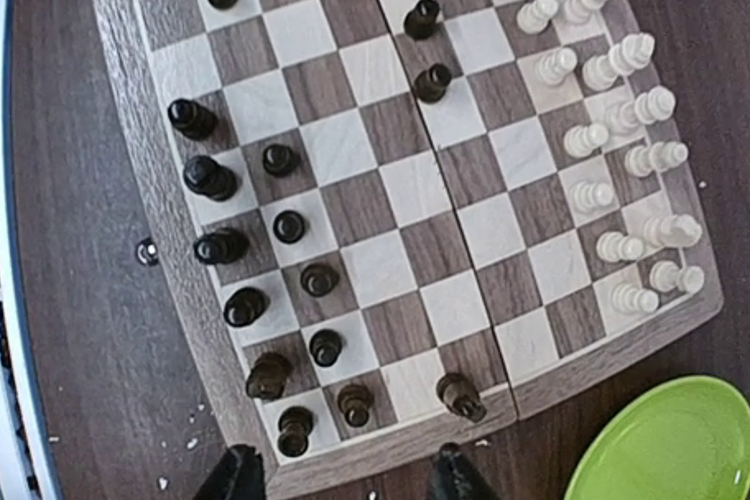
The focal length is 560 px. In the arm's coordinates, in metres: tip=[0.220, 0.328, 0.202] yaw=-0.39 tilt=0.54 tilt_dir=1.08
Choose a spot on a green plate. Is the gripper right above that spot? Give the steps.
Green plate: pixel (658, 487)
Where the gripper would land: (323, 334)
Offset right in the picture ≈ 0.210 m
Offset up in the picture ≈ -0.124 m
Picture right, in the arm's axes = (cos(yaw), sin(yaw)) = (cos(-0.39), sin(-0.39)) = (0.925, -0.380)
Picture up, in the arm's axes = (-sin(yaw), cos(yaw)) = (0.380, 0.925)
Move = offset right · picture right + offset up · picture up = 0.210 · (0.925, -0.380) + (-0.124) · (0.380, 0.925) = (0.147, -0.195) m
Goal = tip + move = (0.220, 0.328) + (0.147, -0.195) = (0.367, 0.133) m
Length of the move = √(0.147² + (-0.195)²) = 0.244 m
Lined up (within 0.02 m)? 0.244 ≥ 0.02, so no
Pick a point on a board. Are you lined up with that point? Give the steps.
Board: pixel (443, 216)
Where the gripper would land: (323, 334)
Offset right in the picture ≈ 0.059 m
Offset up in the picture ≈ 0.054 m
Picture right, in the arm's axes = (cos(yaw), sin(yaw)) = (cos(-0.39), sin(-0.39)) = (0.925, -0.380)
Picture up, in the arm's axes = (-sin(yaw), cos(yaw)) = (0.380, 0.925)
Move = offset right · picture right + offset up · picture up = 0.059 · (0.925, -0.380) + 0.054 · (0.380, 0.925) = (0.075, 0.028) m
Goal = tip + move = (0.220, 0.328) + (0.075, 0.028) = (0.295, 0.356) m
Length of the move = √(0.075² + 0.028²) = 0.080 m
Lined up (within 0.02 m)? 0.080 ≥ 0.02, so no
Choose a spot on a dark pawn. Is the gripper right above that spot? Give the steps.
Dark pawn: pixel (420, 22)
Where the gripper would land: (323, 334)
Offset right in the picture ≈ 0.047 m
Offset up in the picture ≈ 0.144 m
Picture right, in the arm's axes = (cos(yaw), sin(yaw)) = (cos(-0.39), sin(-0.39)) = (0.925, -0.380)
Picture up, in the arm's axes = (-sin(yaw), cos(yaw)) = (0.380, 0.925)
Move = offset right · picture right + offset up · picture up = 0.047 · (0.925, -0.380) + 0.144 · (0.380, 0.925) = (0.098, 0.115) m
Goal = tip + move = (0.220, 0.328) + (0.098, 0.115) = (0.318, 0.443) m
Length of the move = √(0.098² + 0.115²) = 0.151 m
Lined up (within 0.02 m)? 0.151 ≥ 0.02, so no
